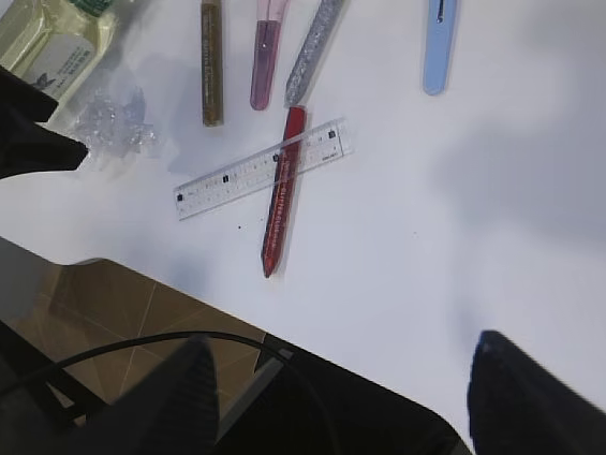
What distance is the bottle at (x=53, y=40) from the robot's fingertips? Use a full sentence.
Measured at the fingertips, my distance to the bottle at (x=53, y=40) is 0.44 metres.

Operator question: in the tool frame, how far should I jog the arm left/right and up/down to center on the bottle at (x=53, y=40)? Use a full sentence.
The alignment correction needed for the bottle at (x=53, y=40) in the gripper's own frame is 0.23 metres to the left and 0.04 metres up.

